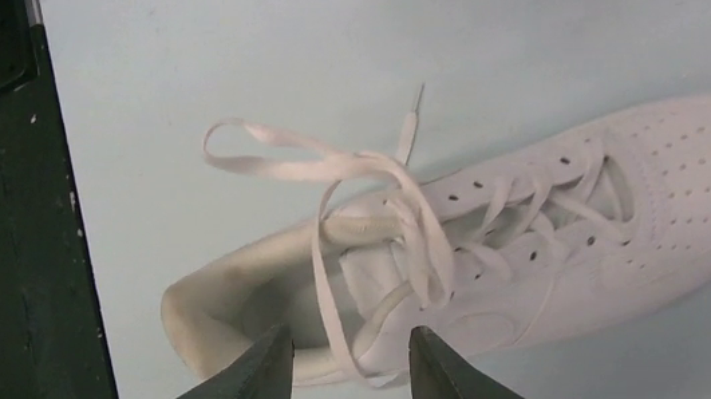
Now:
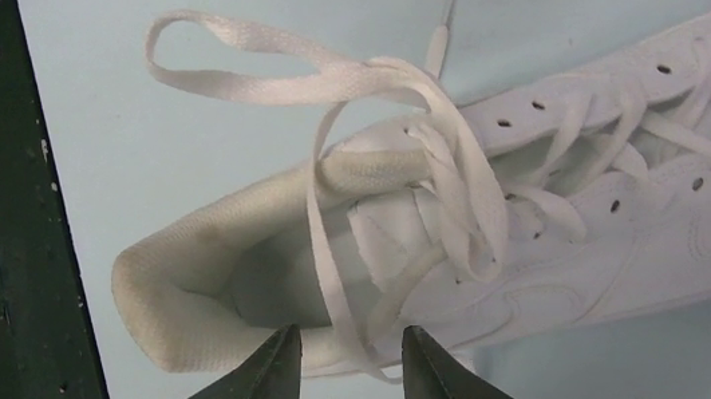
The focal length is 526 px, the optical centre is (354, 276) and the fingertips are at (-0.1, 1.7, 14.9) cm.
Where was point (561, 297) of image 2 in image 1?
[500, 322]
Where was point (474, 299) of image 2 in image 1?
[433, 322]
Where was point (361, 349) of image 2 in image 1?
[351, 362]
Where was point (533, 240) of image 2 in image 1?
[474, 280]
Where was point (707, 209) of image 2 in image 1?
[598, 258]
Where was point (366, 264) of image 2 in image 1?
[353, 297]
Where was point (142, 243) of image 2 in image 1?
[185, 279]
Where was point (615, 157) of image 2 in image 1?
[531, 222]
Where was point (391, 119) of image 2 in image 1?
[374, 193]
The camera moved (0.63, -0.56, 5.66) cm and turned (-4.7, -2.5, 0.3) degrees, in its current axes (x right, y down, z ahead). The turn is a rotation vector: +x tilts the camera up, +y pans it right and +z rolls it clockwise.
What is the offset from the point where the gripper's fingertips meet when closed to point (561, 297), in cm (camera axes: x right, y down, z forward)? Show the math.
In image 1: (500, 322)
Lens distortion: small
Without the rotation = (500, 322) rotated by (4.7, 2.5, -0.3) degrees = (525, 278)
Disparity in x = 525 − 561 = -36 px
Pixels from centre = 525 − 354 = 171 px
Depth = (focal length × move right − pixels from centre × move ahead) / disparity = (526 × 0.63 − 171 × 5.66) / (-36) = (331.38 − 967.86) / (-36) = -636.48 / (-36) = 17.7 cm
Right of the camera = (x − centre x) × depth / focal length = (561 − 354) × 17.7 / 526 = 7.0 cm
Down from the camera = (y − centre y) × depth / focal length = (297 − 276) × 17.7 / 526 = 0.7 cm
Offset = (right, down, depth) − fingertips = (7.0, 0.7, 17.7) − (-0.1, 1.7, 14.9) = (7.1, -1.0, 2.8) cm
Would closing now pinch that exact spot? no
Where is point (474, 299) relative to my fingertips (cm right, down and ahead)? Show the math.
In image 1: (433, 322)
Lens distortion: small
Without the rotation = (433, 322) rotated by (4.7, 2.5, -0.3) degrees = (456, 278)
Disparity in y = 278 − 299 = -21 px
Pixels from centre = 278 − 276 = 2 px
Depth = (focal length × move down − pixels from centre × move ahead) / disparity = (526 × (-0.56) − 2 × 5.66) / (-21) = (-294.56 − 11.32) / (-21) = -305.88 / (-21) = 14.6 cm
Right of the camera = (x − centre x) × depth / focal length = (474 − 354) × 14.6 / 526 = 3.3 cm
Down from the camera = (y − centre y) × depth / focal length = (299 − 276) × 14.6 / 526 = 0.6 cm
Offset = (right, down, depth) − fingertips = (3.3, 0.6, 14.6) − (-0.1, 1.7, 14.9) = (3.4, -1.1, -0.3) cm
Would closing now pinch that exact spot? maybe
